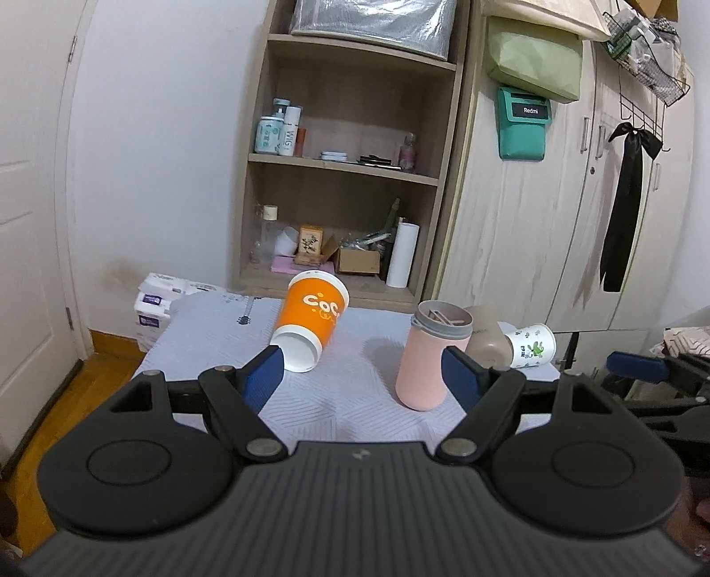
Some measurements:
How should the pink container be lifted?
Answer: Grip its sides and keep it upright.
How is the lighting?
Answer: The room is evenly and fairly brightly lit, with only soft shadows.
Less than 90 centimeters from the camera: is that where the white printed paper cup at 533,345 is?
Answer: Yes
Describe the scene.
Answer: A black gripper with blue pads faces a cloth-covered surface holding several cups and containers. Behind it are open wooden shelves with assorted items and pale cabinets with things hanging on them. A white door stands on the left.
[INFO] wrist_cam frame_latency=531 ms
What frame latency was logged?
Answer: The logged frame latency was 531 ms.
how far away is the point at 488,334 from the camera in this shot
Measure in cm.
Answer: Roughly 39.4 centimeters
